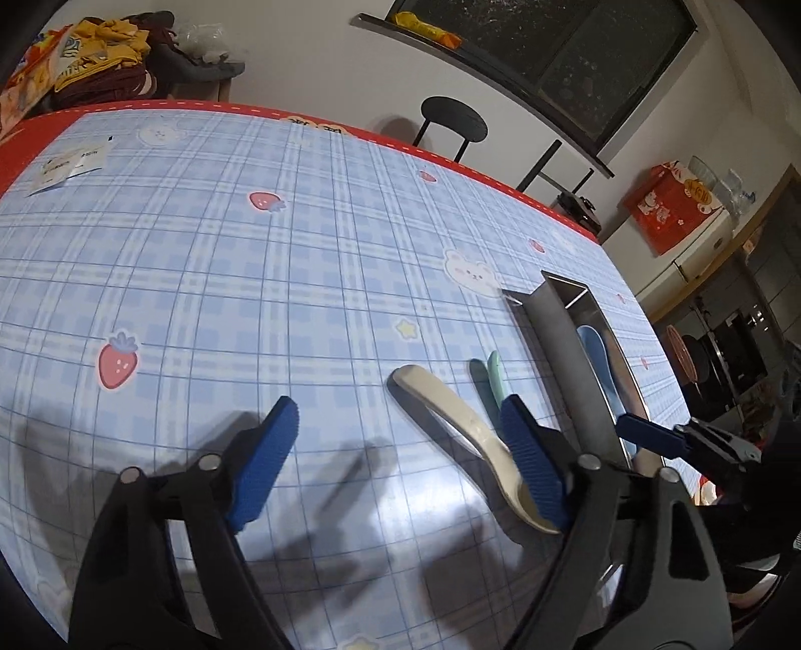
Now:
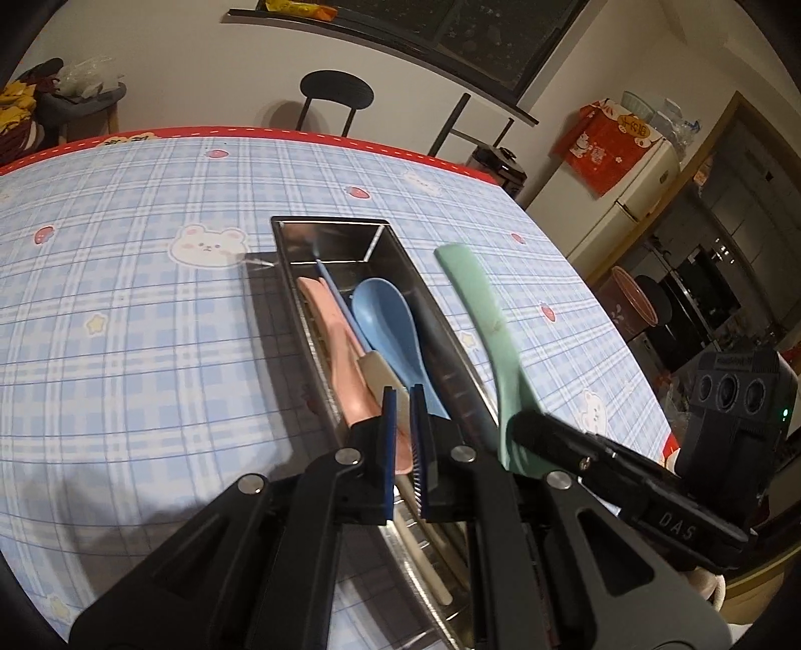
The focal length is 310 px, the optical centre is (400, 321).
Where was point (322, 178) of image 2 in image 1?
[511, 226]
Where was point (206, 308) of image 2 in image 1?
[497, 332]
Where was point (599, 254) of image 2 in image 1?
[650, 308]
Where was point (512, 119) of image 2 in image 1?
[592, 169]
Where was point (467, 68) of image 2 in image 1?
[561, 115]
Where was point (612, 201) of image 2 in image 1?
[669, 260]
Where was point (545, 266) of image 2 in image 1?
[638, 325]
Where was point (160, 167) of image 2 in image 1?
[382, 173]
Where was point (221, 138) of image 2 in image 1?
[418, 159]
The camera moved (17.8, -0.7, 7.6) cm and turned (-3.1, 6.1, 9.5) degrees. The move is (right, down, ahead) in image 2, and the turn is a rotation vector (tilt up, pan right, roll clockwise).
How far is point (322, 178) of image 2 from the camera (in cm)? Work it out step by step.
Match in image 1: (511, 226)
Lens distortion: too large to triangulate
Depth by eye ≈ 32.6 cm
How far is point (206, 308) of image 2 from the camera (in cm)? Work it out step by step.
Match in image 1: (497, 332)
Lens distortion: too large to triangulate
Depth by eye ≈ 17.3 cm
